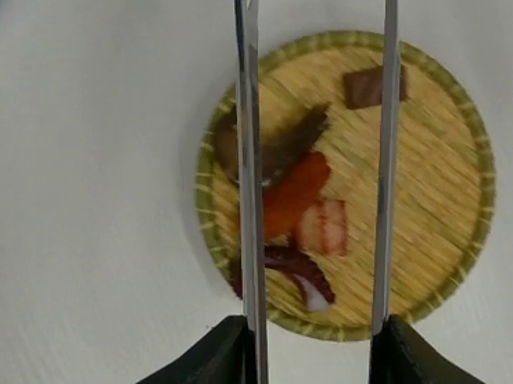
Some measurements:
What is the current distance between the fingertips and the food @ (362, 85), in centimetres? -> Approx. 19.5 cm
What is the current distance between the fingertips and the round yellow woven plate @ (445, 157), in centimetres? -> Approx. 21.3 cm
